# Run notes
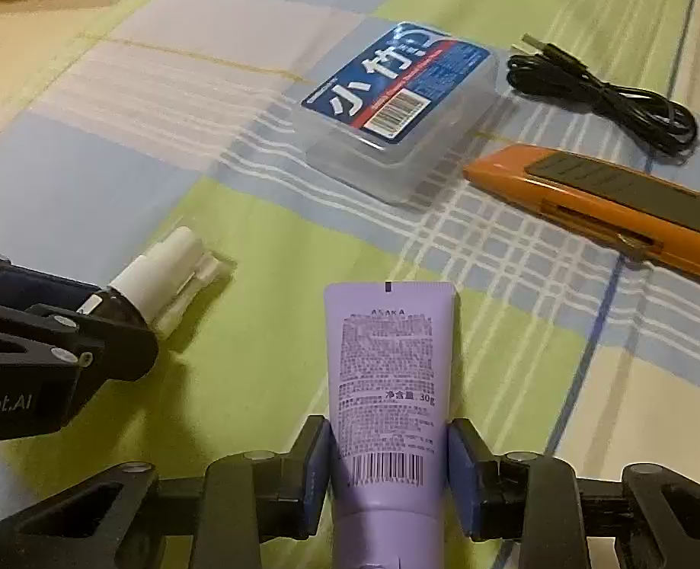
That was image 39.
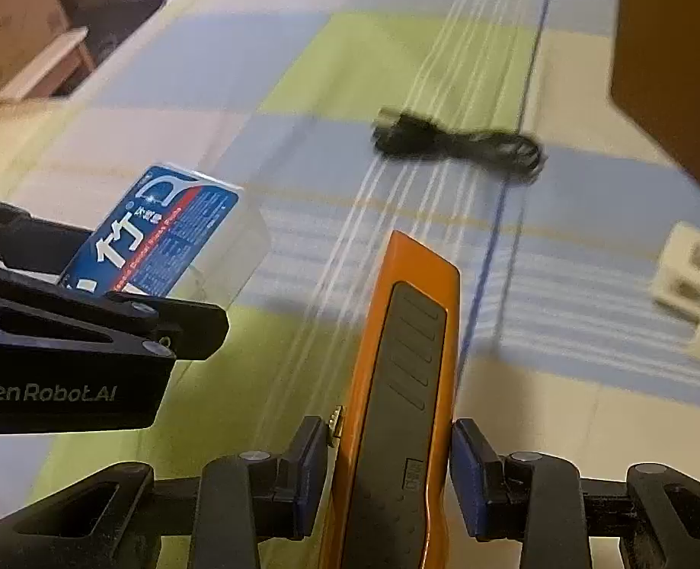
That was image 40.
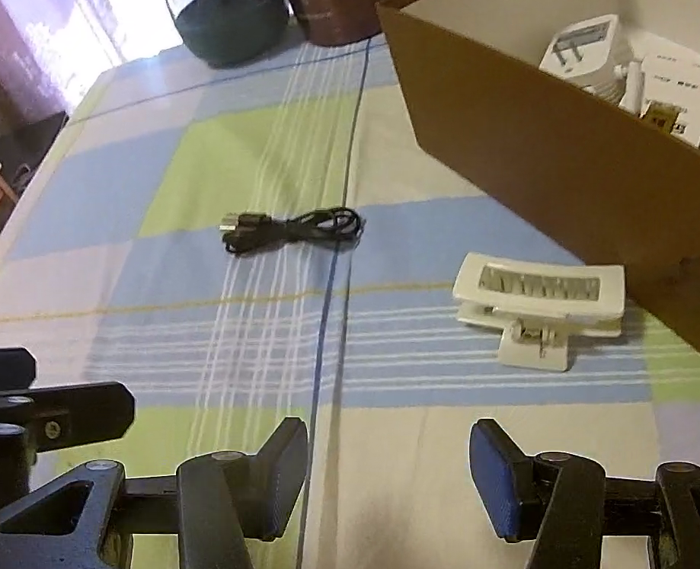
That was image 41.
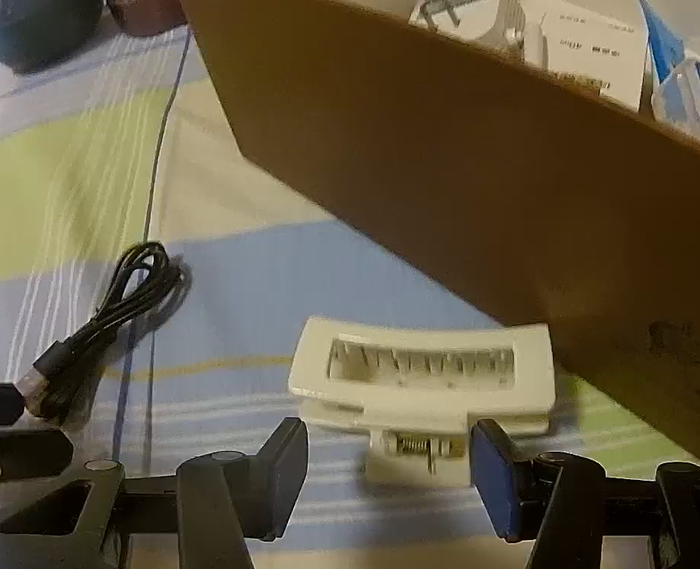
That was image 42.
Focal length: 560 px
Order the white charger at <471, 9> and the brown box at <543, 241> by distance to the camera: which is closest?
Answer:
It's the brown box.
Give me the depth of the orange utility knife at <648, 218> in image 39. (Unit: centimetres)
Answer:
Maybe 18.3 cm.
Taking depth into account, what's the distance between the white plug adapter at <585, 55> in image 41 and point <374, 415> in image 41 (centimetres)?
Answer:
The distance is about 27.1 cm.
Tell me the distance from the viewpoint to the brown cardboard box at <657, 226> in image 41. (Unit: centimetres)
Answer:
The camera is 21.9 cm from the brown cardboard box at <657, 226> in image 41.
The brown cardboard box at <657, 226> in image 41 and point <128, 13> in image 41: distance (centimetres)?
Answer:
Around 166.0 cm, point to point.
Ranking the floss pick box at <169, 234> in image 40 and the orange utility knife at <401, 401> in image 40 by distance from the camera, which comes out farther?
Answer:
the floss pick box
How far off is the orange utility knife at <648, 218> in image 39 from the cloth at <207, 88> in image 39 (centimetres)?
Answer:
It's about 22.4 cm.
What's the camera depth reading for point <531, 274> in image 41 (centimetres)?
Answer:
Maybe 27.5 cm.
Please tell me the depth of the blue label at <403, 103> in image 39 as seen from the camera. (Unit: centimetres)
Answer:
Maybe 21.3 cm.
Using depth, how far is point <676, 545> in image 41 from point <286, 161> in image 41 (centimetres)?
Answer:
The distance is about 41.2 cm.
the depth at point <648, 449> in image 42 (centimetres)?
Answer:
Maybe 17.4 cm.
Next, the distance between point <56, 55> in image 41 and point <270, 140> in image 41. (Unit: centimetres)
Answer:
Roughly 155.2 cm.
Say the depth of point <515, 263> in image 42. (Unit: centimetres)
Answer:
Close to 17.5 cm.
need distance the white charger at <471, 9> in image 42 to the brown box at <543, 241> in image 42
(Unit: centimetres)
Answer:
They're about 17.1 cm apart.
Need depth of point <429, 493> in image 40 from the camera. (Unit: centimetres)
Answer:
12.5 cm or so.
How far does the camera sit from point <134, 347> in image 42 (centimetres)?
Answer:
23.9 cm, roughly.
